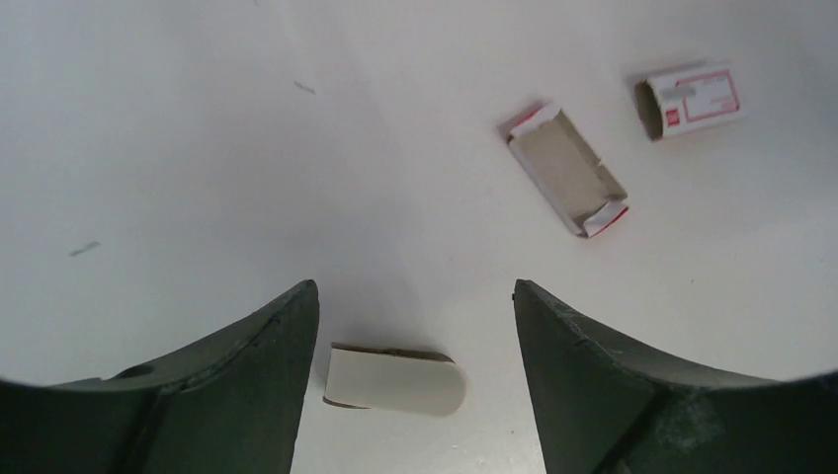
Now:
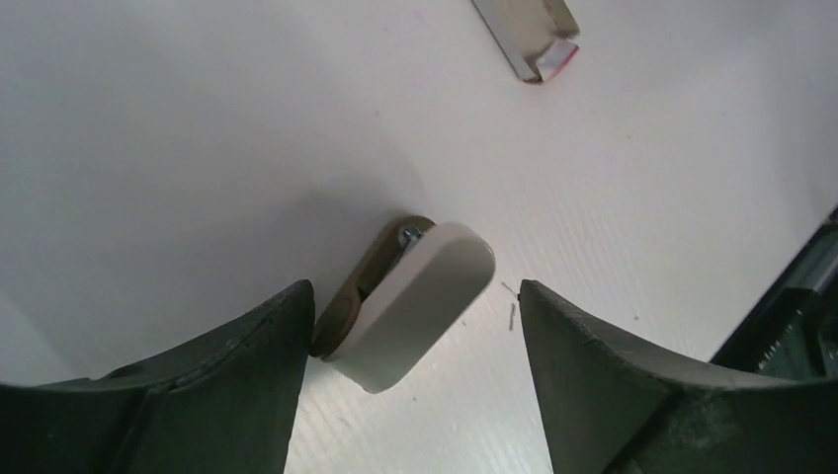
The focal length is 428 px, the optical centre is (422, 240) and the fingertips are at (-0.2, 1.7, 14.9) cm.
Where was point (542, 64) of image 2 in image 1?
[590, 222]
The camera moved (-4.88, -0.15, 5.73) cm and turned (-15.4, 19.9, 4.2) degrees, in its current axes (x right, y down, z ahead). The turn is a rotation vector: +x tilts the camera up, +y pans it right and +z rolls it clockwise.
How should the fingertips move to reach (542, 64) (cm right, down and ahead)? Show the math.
In image 1: (590, 222)
Lens distortion: small
With the camera's turn undone = (590, 222) rotated by (15.4, -19.9, -4.2) degrees = (431, 100)
Disparity in x = 431 - 542 = -111 px
Pixels from centre = 431 - 422 = 9 px
Depth = (focal length · move right - pixels from centre · move ahead) / disparity = (428 · (-4.88) - 9 · 5.73) / (-111) = (-2088.64 - 51.57) / (-111) = -2140.21 / (-111) = 19.3 cm
Right of the camera = (x - centre x) · depth / focal length = (542 - 422) · 19.3 / 428 = 5.4 cm
Down from the camera = (y - centre y) · depth / focal length = (64 - 240) · 19.3 / 428 = -7.9 cm
From the fingertips = (right, down, depth) - fingertips = (5.4, -7.9, 19.3) - (-0.2, 1.7, 14.9) = (5.6, -9.6, 4.4) cm
Between the fingers? no
